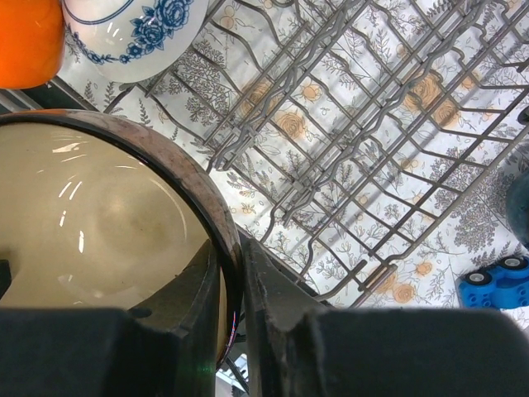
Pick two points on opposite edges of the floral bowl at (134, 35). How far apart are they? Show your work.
Physical size ≈ 8.4 cm
Opposite edges: (73, 41), (191, 41)
Size in the image = 191 − 73 = 118 px
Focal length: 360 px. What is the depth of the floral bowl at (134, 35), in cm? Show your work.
Depth = focal length × physical size ÷ size in the image = 360 × 8.4 ÷ 118 = 25.6 cm
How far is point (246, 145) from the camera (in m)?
0.353
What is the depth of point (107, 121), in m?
0.125
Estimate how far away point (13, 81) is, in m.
0.241
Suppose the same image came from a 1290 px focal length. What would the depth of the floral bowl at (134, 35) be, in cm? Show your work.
Depth = focal length × physical size ÷ size in the image = 1290 × 8.4 ÷ 118 = 91.8 cm
